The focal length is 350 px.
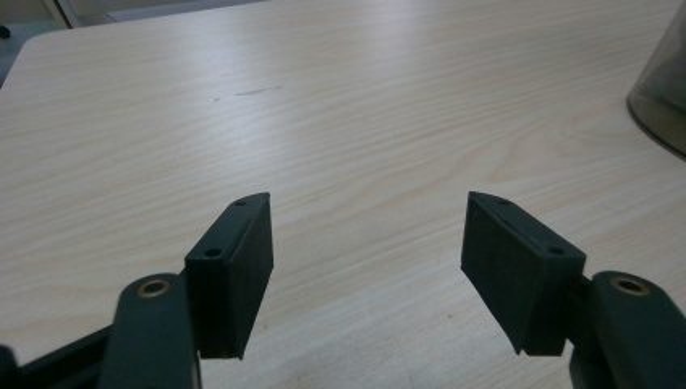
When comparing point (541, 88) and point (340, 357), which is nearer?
point (340, 357)

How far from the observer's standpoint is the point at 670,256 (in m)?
0.16

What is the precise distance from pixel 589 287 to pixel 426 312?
0.09 metres

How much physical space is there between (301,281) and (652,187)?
19.8cm

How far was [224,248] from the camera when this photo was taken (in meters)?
0.07

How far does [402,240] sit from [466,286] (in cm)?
3.5

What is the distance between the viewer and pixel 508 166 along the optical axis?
0.672 ft

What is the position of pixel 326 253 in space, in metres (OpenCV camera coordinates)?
(-0.007, 0.028, 0.165)

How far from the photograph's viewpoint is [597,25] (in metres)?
0.36

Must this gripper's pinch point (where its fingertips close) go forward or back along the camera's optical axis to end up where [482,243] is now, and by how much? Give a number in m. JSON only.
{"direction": "back", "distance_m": 0.023}

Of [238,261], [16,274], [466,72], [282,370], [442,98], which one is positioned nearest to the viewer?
[238,261]

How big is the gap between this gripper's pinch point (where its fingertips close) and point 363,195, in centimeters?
7.8

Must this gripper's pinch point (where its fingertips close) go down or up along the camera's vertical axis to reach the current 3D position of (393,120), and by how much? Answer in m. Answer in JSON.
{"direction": "up", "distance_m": 0.057}

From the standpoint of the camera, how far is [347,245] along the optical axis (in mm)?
167

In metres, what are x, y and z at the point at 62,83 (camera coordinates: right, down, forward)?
(-0.223, -0.089, 0.277)

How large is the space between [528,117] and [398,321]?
0.18 meters

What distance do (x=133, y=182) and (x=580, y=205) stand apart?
245 mm

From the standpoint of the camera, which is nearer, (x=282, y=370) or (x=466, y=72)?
(x=282, y=370)

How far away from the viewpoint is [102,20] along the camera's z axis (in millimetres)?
1361

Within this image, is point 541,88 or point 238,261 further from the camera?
point 541,88

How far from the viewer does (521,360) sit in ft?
0.42

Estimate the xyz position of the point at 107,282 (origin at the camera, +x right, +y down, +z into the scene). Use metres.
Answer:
(-0.102, 0.039, 0.152)

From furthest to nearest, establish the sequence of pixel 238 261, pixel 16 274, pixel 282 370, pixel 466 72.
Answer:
pixel 466 72
pixel 16 274
pixel 282 370
pixel 238 261

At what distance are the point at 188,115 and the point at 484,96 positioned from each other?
215 millimetres

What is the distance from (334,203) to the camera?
18.6cm

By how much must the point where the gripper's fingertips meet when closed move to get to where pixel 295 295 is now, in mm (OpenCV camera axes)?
(-30, 37, 37)

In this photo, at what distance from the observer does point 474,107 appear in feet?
0.82
